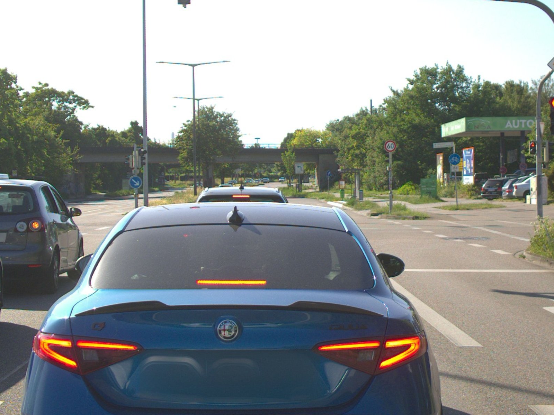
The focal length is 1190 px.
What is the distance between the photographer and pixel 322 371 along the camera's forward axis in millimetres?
4672

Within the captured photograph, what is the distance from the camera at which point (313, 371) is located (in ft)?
15.3

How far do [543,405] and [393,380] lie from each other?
3.94m

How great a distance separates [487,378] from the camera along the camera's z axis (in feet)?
30.9

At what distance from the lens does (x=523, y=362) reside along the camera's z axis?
404 inches

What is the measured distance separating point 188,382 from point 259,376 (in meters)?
0.28

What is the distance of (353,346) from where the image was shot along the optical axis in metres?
4.63

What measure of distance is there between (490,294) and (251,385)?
12.7 meters

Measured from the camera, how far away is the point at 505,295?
1680 centimetres

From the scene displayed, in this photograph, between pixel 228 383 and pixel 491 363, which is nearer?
pixel 228 383

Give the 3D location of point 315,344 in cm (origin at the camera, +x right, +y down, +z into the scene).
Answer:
(15, 53, 459)

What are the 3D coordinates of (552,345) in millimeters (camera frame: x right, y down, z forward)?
(2679, 1332, 11536)

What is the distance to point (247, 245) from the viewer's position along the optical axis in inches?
199

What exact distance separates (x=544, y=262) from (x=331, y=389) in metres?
19.3

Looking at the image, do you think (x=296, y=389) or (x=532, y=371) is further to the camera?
(x=532, y=371)

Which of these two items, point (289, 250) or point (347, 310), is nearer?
point (347, 310)

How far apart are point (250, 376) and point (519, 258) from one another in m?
20.6

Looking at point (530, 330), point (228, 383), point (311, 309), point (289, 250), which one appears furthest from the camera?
point (530, 330)

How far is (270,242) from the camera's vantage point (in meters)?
5.36

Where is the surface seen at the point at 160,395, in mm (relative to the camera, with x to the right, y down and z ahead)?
(-454, 729, 4626)

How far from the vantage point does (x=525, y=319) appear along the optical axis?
1393cm

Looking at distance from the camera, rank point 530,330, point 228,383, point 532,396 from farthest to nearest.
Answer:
point 530,330
point 532,396
point 228,383

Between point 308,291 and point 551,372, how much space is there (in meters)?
5.69
